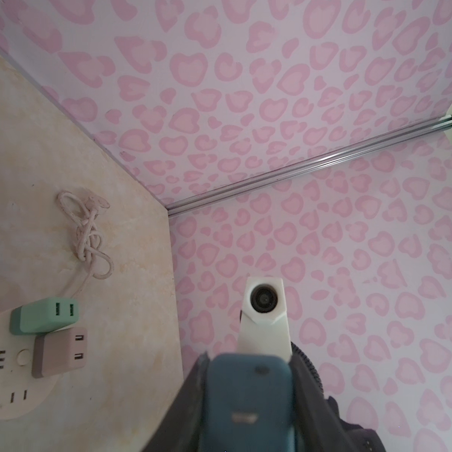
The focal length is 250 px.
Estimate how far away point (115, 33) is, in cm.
41.4
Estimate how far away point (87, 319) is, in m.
0.398
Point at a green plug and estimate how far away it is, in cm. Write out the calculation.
Pixel: (39, 317)
Edges: (39, 300), (47, 332)
Apparent size = √((47 − 39)² + (332 − 300)²) = 33 px
True size ≈ 3.4 cm
Distance from the camera = focal length × true size ÷ apparent size = 250 × 3.4 ÷ 33 = 25.8 cm
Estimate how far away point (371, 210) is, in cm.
77.3
